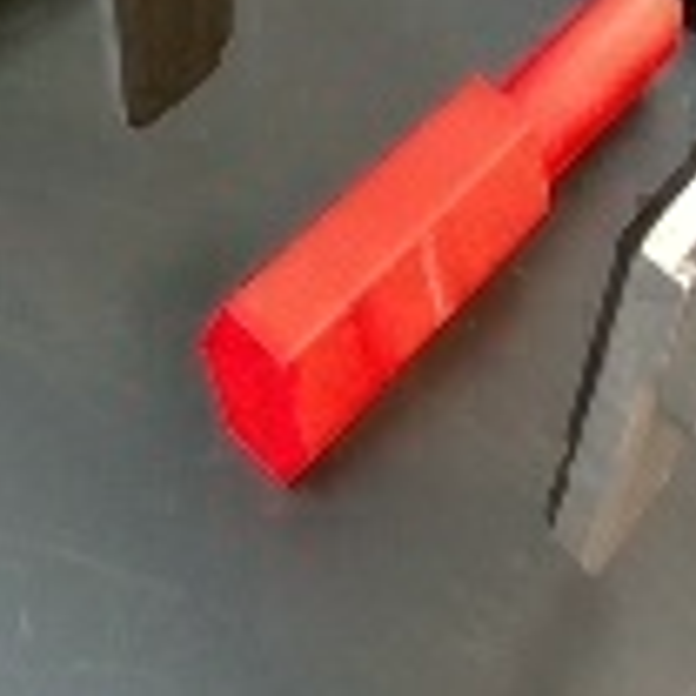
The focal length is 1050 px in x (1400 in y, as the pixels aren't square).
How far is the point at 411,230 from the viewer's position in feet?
0.495

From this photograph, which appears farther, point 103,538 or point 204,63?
point 204,63

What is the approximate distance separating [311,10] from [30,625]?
0.113m

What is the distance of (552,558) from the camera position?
14.7 cm

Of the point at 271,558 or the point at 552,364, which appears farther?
the point at 552,364

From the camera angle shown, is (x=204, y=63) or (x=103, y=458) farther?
(x=204, y=63)

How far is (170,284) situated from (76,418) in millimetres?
25

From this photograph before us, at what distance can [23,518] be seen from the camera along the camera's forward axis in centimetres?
14.6

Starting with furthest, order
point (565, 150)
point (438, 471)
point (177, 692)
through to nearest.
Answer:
1. point (565, 150)
2. point (438, 471)
3. point (177, 692)

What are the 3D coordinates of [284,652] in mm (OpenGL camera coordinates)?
(-8, -30, -137)

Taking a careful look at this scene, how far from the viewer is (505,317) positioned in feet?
0.562

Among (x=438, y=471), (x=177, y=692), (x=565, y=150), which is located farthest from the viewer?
(x=565, y=150)

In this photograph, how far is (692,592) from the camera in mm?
146

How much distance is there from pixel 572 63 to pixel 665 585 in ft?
0.226

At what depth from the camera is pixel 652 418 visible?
11.9 cm

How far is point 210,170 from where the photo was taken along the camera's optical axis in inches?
7.32

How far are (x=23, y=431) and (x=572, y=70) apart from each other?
0.325 feet

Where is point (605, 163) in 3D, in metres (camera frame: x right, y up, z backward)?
(0.046, 0.024, -0.192)

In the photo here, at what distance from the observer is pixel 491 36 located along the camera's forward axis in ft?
0.689

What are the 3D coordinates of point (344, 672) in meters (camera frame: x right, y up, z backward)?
(0.000, -0.032, -0.136)

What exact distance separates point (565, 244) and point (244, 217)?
5.4 centimetres

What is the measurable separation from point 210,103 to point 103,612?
83 mm

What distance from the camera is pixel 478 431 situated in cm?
15.8
